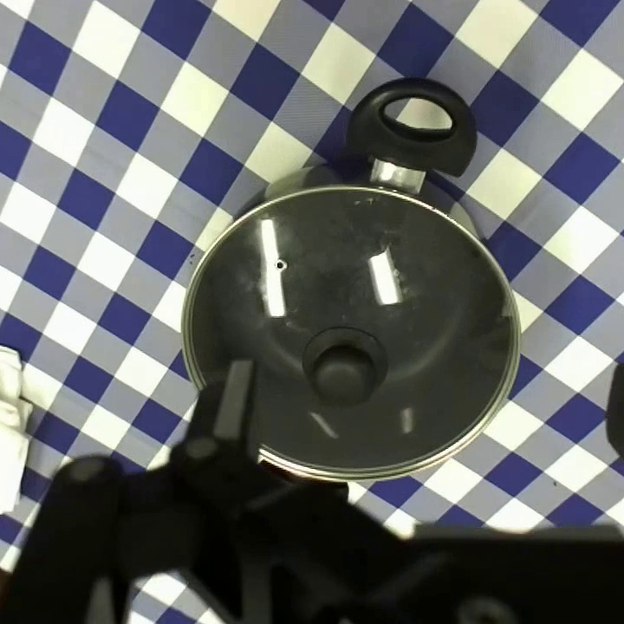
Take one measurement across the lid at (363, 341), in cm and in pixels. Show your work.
True size ≈ 24.5 cm
Endpoints: (247, 213), (461, 449)
Size in pixels = √((461 - 247)² + (449 - 213)²) = 319 px
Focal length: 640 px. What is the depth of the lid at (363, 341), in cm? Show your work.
Depth = focal length · true size / size in pixels = 640 · 24.5 / 319 = 49.2 cm
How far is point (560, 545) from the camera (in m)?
0.095
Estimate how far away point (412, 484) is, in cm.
66.1
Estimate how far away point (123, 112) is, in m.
0.519
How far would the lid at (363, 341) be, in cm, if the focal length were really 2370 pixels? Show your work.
Depth = focal length · true size / size in pixels = 2370 · 24.5 / 319 = 182.0 cm
